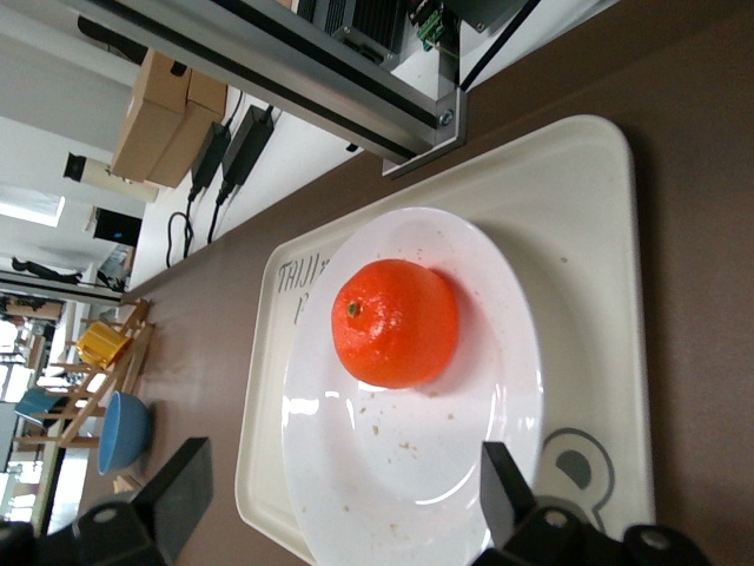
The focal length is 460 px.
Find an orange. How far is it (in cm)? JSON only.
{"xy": [395, 324], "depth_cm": 23.9}
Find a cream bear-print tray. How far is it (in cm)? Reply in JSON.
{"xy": [589, 225], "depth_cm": 22.3}
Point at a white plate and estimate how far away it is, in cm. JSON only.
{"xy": [389, 484], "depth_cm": 29.1}
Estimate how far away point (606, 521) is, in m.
0.188
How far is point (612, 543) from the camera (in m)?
0.102
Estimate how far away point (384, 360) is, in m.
0.242
